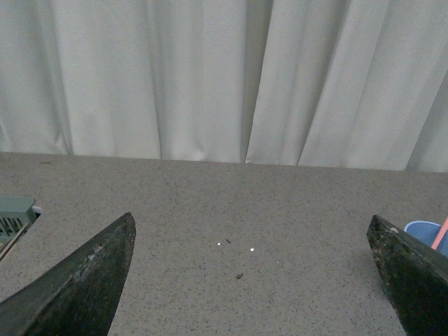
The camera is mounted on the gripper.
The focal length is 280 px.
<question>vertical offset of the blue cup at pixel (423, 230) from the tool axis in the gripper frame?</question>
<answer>0.187 m down</answer>
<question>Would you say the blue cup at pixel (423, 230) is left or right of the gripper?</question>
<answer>right</answer>
